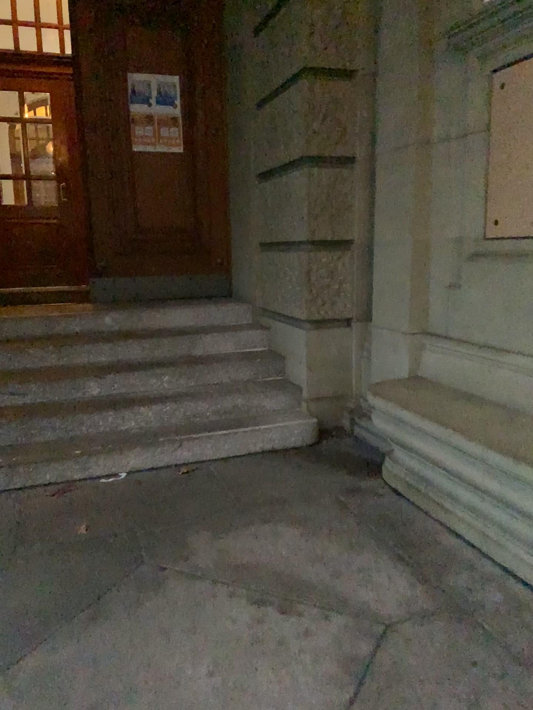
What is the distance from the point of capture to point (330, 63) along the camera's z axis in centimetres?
359

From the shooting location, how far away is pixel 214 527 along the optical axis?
2627 millimetres

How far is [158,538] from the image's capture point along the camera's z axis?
8.32ft

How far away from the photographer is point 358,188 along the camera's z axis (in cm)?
377

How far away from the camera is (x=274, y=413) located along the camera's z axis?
3807 mm

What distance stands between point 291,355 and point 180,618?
236 cm

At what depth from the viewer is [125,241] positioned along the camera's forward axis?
496cm

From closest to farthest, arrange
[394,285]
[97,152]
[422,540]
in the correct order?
1. [422,540]
2. [394,285]
3. [97,152]

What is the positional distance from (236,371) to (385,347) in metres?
1.11

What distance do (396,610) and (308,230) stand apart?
7.93ft

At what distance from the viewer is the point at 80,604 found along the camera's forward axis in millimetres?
2078

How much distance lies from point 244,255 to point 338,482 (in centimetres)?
246

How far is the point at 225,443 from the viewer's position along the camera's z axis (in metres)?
3.52

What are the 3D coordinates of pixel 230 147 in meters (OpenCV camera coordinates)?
(-0.29, -1.68, 4.93)

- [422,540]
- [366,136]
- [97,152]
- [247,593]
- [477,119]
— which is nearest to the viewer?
[247,593]

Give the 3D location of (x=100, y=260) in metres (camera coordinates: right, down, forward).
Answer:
(-1.38, -0.72, 4.90)

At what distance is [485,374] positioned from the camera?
2.81 m

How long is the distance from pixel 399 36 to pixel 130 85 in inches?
97.9

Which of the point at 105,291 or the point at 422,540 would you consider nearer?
the point at 422,540

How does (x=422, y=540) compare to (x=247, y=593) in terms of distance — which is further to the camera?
(x=422, y=540)

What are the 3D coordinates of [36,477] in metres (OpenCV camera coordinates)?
(-1.23, 0.70, 3.15)

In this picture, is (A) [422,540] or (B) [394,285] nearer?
(A) [422,540]

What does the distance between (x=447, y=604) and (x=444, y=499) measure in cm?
65
